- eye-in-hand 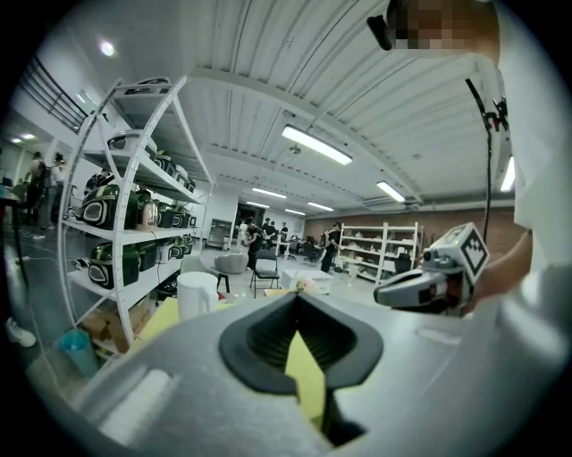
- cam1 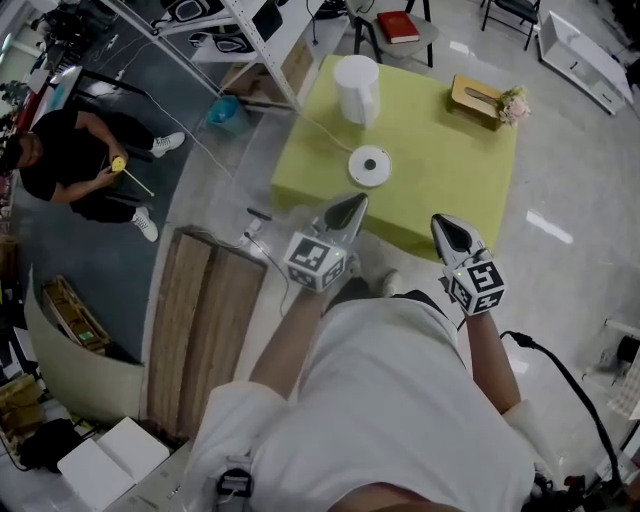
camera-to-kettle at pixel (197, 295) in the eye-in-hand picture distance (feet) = 1.1
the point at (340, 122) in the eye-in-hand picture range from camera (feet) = 5.3
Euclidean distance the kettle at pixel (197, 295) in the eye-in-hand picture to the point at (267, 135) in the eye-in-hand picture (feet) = 8.8
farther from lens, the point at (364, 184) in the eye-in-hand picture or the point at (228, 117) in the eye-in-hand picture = point at (364, 184) in the eye-in-hand picture
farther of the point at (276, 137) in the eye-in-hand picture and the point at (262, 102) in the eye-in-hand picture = point at (276, 137) in the eye-in-hand picture
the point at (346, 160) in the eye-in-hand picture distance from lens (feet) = 6.5
